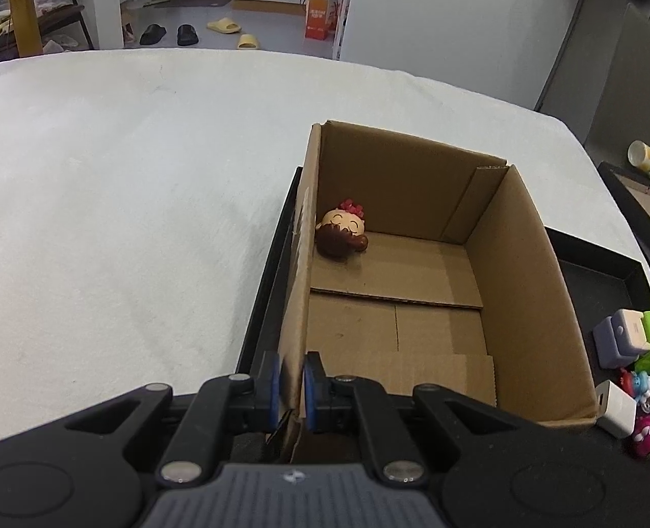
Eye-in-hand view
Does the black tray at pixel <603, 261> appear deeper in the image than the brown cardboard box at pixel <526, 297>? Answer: yes
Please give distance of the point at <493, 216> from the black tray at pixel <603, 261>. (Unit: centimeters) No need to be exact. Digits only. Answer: 20
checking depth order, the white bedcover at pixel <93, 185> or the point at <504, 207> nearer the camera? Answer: point at <504, 207>
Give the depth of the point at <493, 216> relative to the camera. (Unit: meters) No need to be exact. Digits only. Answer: 0.27
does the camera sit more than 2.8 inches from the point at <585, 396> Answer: yes
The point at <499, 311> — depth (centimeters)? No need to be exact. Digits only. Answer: 25
